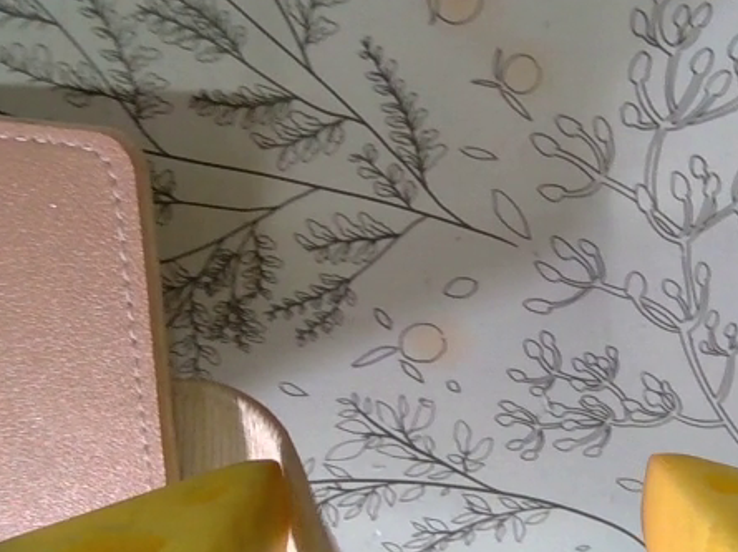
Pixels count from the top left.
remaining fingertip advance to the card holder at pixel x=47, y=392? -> About 29 mm.
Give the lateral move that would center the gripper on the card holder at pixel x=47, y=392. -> Left: 78 mm.
